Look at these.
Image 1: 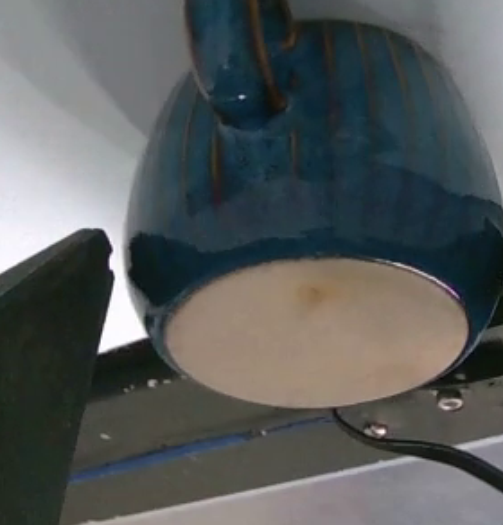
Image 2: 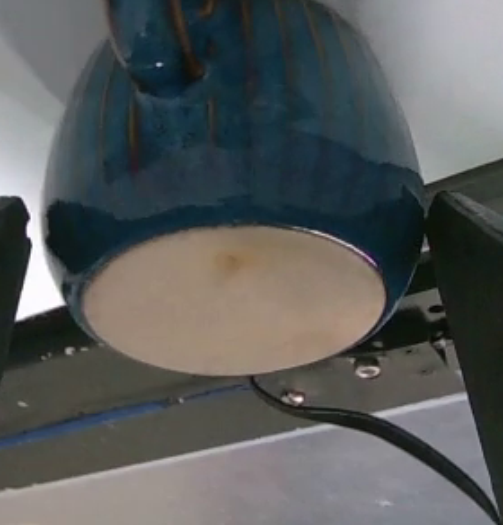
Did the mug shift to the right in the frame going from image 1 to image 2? no
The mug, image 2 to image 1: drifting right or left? right
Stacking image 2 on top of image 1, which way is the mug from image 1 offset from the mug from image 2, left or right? right
